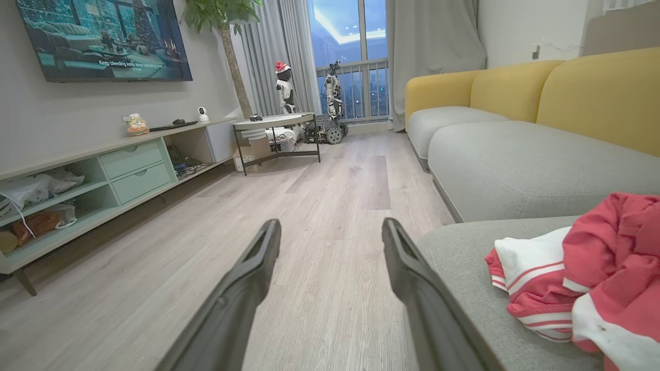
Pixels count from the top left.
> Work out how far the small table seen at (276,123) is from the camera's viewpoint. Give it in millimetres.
2199 mm.
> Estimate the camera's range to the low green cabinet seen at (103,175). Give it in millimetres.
1382 mm.
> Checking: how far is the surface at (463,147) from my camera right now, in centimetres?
110.5 cm.
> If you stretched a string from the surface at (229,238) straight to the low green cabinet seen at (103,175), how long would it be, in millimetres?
794 mm.
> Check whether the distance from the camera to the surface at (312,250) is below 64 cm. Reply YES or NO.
NO.
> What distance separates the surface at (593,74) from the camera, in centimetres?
105.7 cm.
